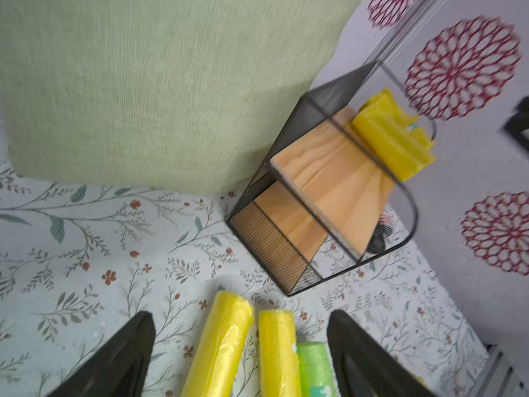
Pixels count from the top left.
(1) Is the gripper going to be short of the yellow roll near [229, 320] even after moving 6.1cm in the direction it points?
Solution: Yes
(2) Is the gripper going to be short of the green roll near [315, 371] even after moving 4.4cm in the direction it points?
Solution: Yes
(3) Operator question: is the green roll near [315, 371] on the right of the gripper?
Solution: Yes
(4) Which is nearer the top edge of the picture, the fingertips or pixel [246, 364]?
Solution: The fingertips are nearer the top of the picture than pixel [246, 364].
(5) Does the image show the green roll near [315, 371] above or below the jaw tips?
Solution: The green roll near [315, 371] appears below the jaw tips in the image.
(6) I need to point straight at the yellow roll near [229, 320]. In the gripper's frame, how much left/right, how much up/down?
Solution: Move 2.1cm to the left and 17.0cm down.
